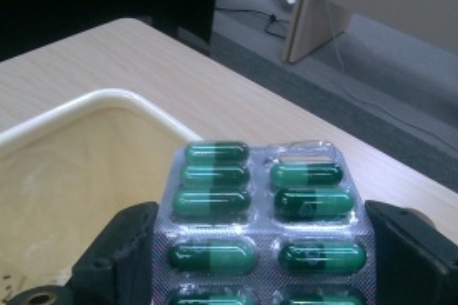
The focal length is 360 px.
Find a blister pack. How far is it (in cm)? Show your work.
Pixel: (263, 252)
Endpoints: (154, 267), (373, 267)
Size in the image = 373 − 154 = 219 px
True size ≈ 4.9 cm
Depth = focal length × true size ÷ size in the image = 360 × 4.9 ÷ 219 = 8.1 cm
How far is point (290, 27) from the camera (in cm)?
159.3
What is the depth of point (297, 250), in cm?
7.9
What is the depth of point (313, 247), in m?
0.08
